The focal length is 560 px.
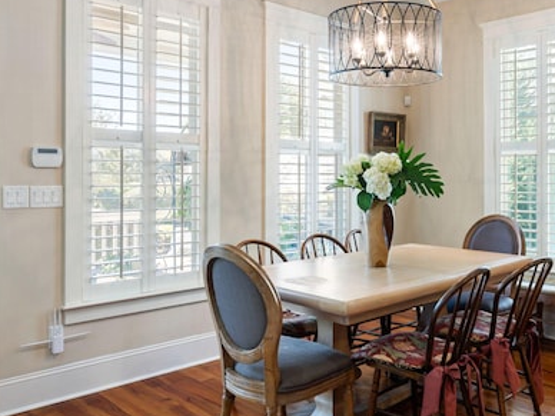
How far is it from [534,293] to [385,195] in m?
0.89

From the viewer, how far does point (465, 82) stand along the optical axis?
4.73m

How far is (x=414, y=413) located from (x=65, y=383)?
1991 mm

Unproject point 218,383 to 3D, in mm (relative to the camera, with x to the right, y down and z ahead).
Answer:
(-360, 1097, 3578)

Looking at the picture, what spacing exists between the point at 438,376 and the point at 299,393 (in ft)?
1.89

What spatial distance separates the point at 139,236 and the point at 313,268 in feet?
3.99

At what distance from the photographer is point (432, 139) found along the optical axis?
504 centimetres

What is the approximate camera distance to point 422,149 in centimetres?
515

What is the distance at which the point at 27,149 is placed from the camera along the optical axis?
323cm

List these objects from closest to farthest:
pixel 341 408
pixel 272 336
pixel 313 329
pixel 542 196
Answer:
pixel 272 336 < pixel 341 408 < pixel 313 329 < pixel 542 196

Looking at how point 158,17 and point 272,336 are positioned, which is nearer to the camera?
point 272,336

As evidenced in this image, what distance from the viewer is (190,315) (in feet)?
12.9

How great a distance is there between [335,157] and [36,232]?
7.86 feet

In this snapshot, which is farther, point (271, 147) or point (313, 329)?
point (271, 147)

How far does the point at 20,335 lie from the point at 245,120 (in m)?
1.97

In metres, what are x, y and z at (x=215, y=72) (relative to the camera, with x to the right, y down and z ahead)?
(-0.42, -0.95, 3.92)

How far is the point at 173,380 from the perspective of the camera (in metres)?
3.64

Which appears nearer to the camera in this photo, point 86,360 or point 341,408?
point 341,408

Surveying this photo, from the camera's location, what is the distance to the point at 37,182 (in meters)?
3.28

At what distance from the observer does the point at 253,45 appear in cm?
414

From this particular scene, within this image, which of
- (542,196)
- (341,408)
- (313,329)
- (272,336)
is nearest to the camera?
(272,336)

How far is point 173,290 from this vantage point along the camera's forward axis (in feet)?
12.5

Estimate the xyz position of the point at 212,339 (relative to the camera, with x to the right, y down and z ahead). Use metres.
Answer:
(-0.45, 0.93, 4.04)
